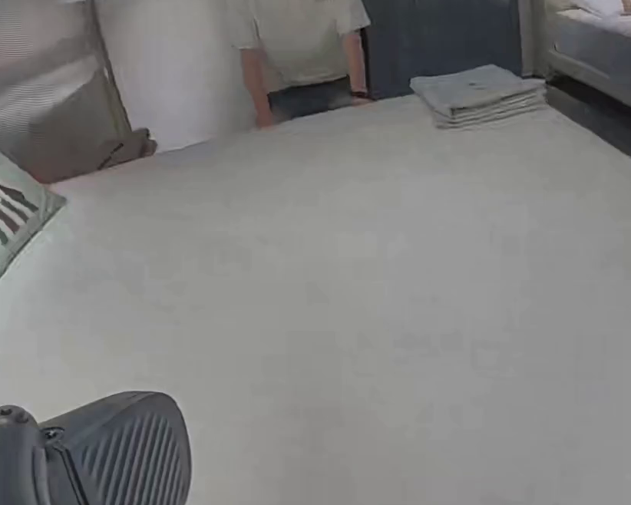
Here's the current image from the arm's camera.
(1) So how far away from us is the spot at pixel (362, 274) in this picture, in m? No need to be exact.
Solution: I'd say 0.63 metres.
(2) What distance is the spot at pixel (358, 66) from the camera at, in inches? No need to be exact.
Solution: The spot at pixel (358, 66) sits about 53 inches away.
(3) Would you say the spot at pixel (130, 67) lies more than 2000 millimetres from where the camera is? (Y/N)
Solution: Y
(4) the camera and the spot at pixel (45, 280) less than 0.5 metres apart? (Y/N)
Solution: N
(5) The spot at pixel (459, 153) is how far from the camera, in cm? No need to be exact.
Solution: Around 85 centimetres.
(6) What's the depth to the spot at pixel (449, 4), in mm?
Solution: Its depth is about 2389 millimetres.
